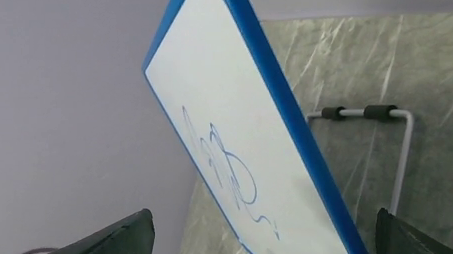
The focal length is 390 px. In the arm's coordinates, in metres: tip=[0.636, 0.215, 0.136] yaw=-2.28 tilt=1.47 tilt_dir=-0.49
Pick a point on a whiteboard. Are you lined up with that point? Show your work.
Whiteboard: pixel (214, 76)
Spot straight below the gripper: (307, 225)
Gap right in the picture ≈ 0.005 m (measured parallel to the ground, though from here the point appears left of the landing spot)
Gap up in the picture ≈ 0.056 m
Picture right, in the arm's axes = (cos(yaw), sin(yaw)) = (cos(-2.28), sin(-2.28)) = (-0.651, -0.759)
Picture up, in the arm's axes = (-sin(yaw), cos(yaw)) = (0.759, -0.651)
Move = gap right × picture right + gap up × picture up = 0.005 × (-0.651, -0.759) + 0.056 × (0.759, -0.651) = (0.039, -0.040) m
New position = tip + move = (0.636, 0.215) + (0.039, -0.040) = (0.675, 0.175) m
Length of the move = √(0.039² + (-0.040)²) = 0.056 m
Lined up (within 0.02 m)? 0.056 ≥ 0.02, so no
